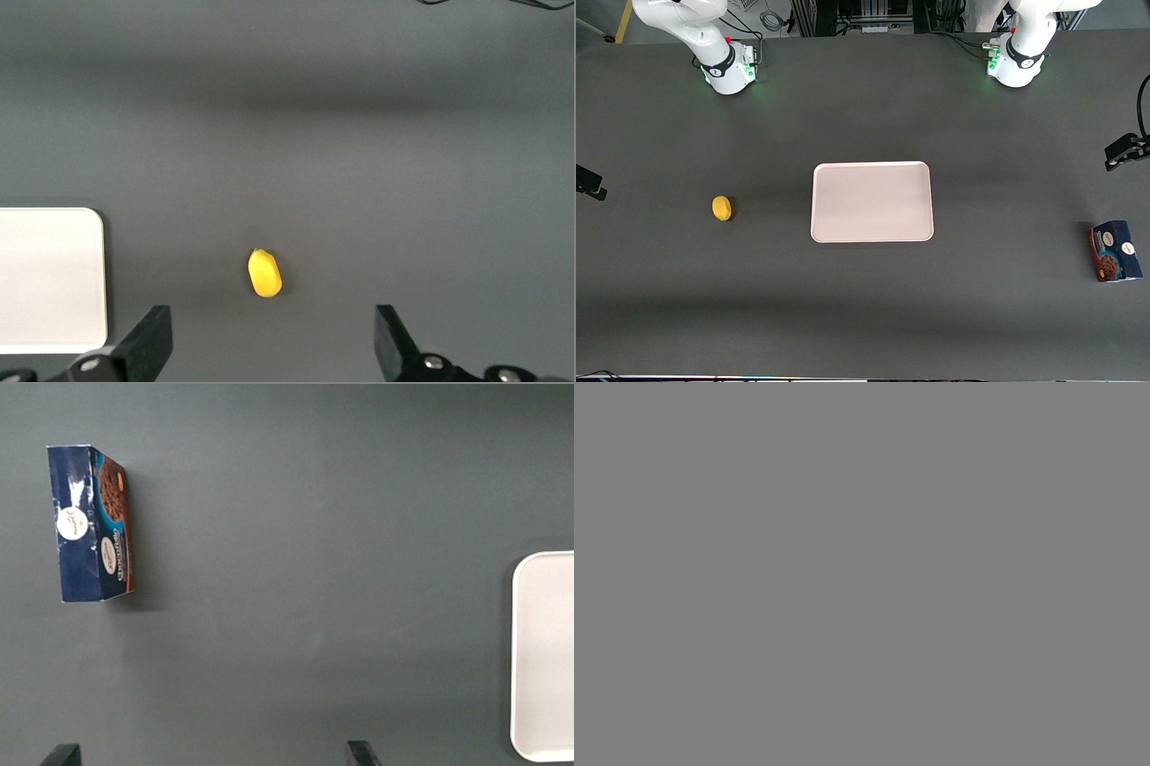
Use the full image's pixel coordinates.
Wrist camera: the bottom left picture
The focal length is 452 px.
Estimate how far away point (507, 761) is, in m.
0.578
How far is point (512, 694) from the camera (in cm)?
56.7
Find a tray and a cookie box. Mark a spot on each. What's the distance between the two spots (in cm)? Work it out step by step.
Tray: pixel (566, 656), depth: about 56.2 cm
Cookie box: pixel (90, 524), depth: about 43.8 cm
Gap across the image: about 57.3 cm
Depth gap = 56.2 - 43.8 = 12.4 cm
Straight-line distance = sqrt(gap across the image^2 + depth gap^2) = sqrt(57.3^2 + 12.4^2) = 58.6 cm
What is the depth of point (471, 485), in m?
0.544
